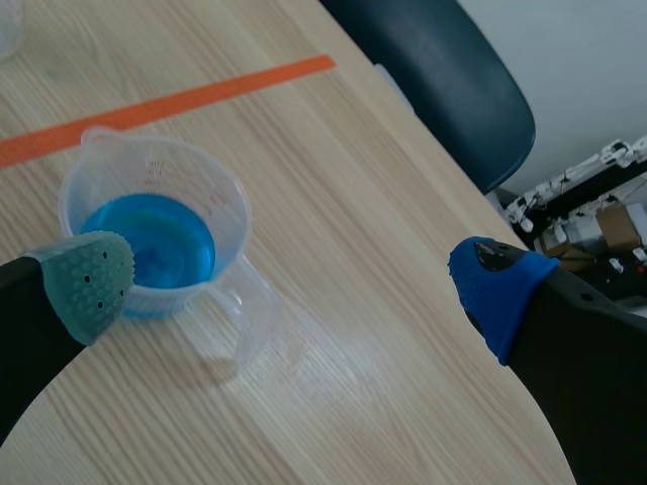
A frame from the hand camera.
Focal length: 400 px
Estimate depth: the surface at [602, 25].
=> 44.3 inches
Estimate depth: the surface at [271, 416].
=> 10.6 inches
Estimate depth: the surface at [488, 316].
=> 3.9 inches
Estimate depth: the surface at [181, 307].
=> 10.4 inches
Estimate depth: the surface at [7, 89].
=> 10.9 inches
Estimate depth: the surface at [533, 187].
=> 66.7 inches
